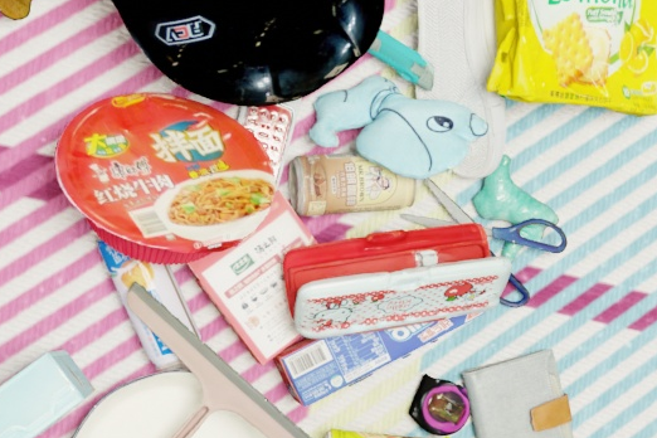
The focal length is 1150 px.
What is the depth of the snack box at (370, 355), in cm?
113.2
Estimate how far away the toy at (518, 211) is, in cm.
118.2
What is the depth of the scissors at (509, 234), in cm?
116.8
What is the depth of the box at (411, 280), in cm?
106.0
